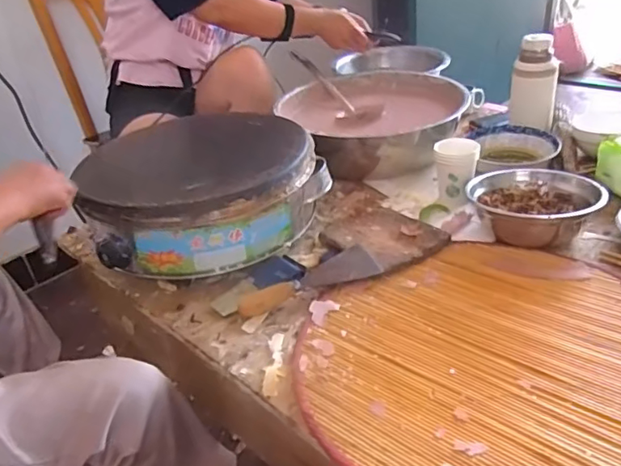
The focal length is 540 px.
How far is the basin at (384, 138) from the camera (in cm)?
110.6
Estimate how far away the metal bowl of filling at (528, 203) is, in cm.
80.3
